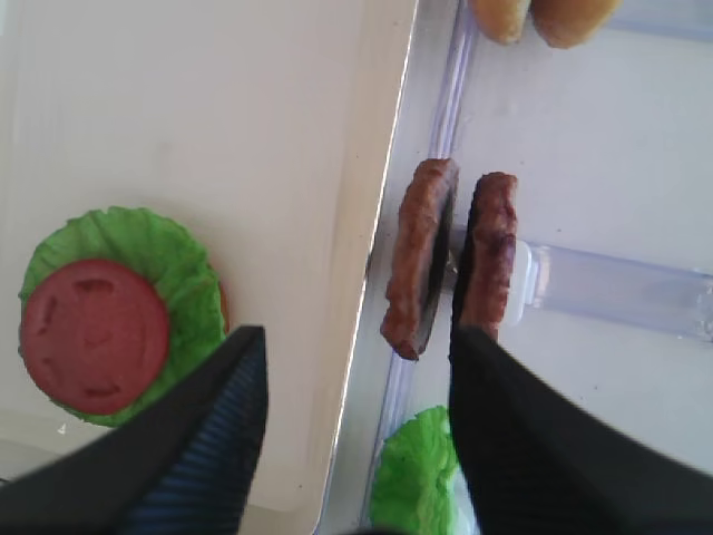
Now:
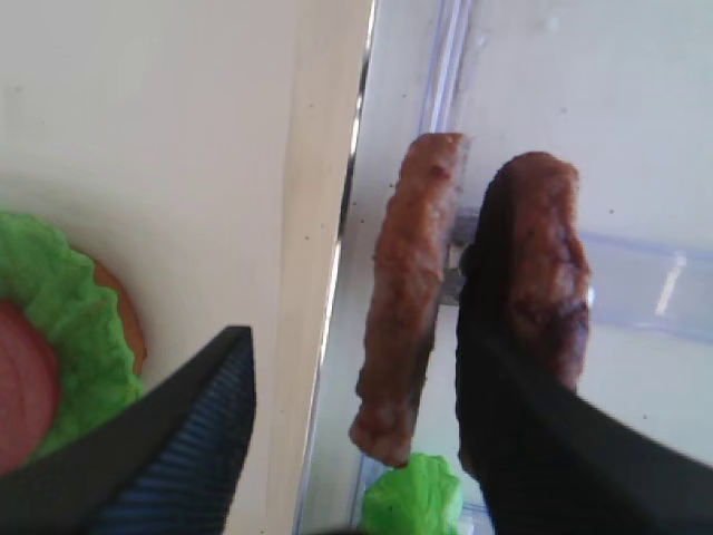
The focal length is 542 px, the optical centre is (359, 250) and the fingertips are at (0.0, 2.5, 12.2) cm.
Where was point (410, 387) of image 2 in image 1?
[417, 289]
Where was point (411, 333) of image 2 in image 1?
[419, 250]
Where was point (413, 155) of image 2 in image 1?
[422, 166]
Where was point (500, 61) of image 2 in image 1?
[480, 131]
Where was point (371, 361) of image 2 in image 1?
[395, 274]
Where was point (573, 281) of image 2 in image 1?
[506, 222]
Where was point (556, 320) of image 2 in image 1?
[496, 240]
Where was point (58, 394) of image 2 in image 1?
[167, 349]
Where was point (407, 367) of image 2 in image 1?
[416, 273]
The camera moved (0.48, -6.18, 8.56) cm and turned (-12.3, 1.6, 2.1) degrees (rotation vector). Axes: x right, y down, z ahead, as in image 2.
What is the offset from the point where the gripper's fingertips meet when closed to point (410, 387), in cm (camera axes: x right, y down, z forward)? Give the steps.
In image 1: (417, 289)
Lens distortion: small
With the camera's turn undone = (417, 289) rotated by (12.3, -1.6, -2.1) degrees = (401, 170)
Disparity in y = 170 - 387 = -217 px
Pixels from centre = 170 - 250 = -80 px
Depth = (focal length × move down - pixels from centre × move ahead) / disparity = (542 × (-6.18) - (-80) × 8.56) / (-217) = (-3349.56 - (-684.8)) / (-217) = -2664.76 / (-217) = 12.3 cm
Right of the camera = (x - centre x) × depth / focal length = (410 - 359) × 12.3 / 542 = 1.2 cm
Down from the camera = (y - centre y) × depth / focal length = (387 - 250) × 12.3 / 542 = 3.1 cm
Offset = (right, down, depth) - fingertips = (1.2, 3.1, 12.3) - (0.0, 2.5, 12.2) = (1.2, 0.6, 0.1) cm
Would closing now pinch that exact spot? yes
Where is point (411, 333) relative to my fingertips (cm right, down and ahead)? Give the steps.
In image 1: (419, 250)
Lens distortion: small
With the camera's turn undone = (419, 250) rotated by (12.3, -1.6, -2.1) degrees = (403, 130)
Disparity in y = 130 - 333 = -203 px
Pixels from centre = 130 - 250 = -120 px
Depth = (focal length × move down - pixels from centre × move ahead) / disparity = (542 × (-6.18) - (-120) × 8.56) / (-203) = (-3349.56 - (-1027.2)) / (-203) = -2322.36 / (-203) = 11.4 cm
Right of the camera = (x - centre x) × depth / focal length = (411 - 359) × 11.4 / 542 = 1.1 cm
Down from the camera = (y - centre y) × depth / focal length = (333 - 250) × 11.4 / 542 = 1.7 cm
Offset = (right, down, depth) - fingertips = (1.1, 1.7, 11.4) - (0.0, 2.5, 12.2) = (1.1, -0.8, -0.8) cm
Would closing now pinch that exact spot? maybe
